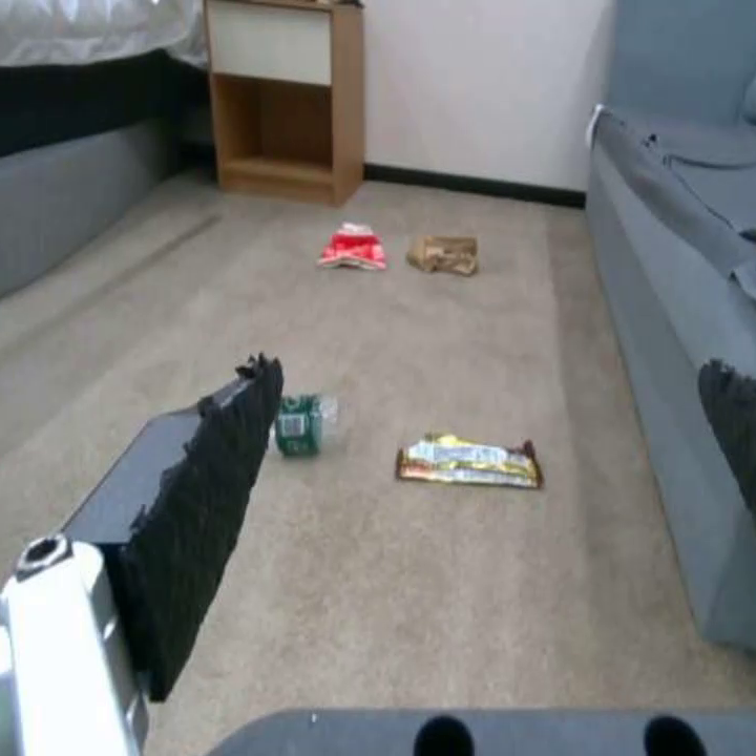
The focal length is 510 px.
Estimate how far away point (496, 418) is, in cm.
85.6
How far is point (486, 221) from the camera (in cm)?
165.8
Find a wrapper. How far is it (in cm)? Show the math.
Position in the image: (467, 461)
Edges: (397, 455), (538, 465)
Apparent span = √((538 − 397)² + (465 − 455)²) = 141 px
True span ≈ 21.0 cm
Depth = focal length × true span ÷ apparent span = 510 × 21.0 ÷ 141 = 76.0 cm
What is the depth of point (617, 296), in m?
1.09
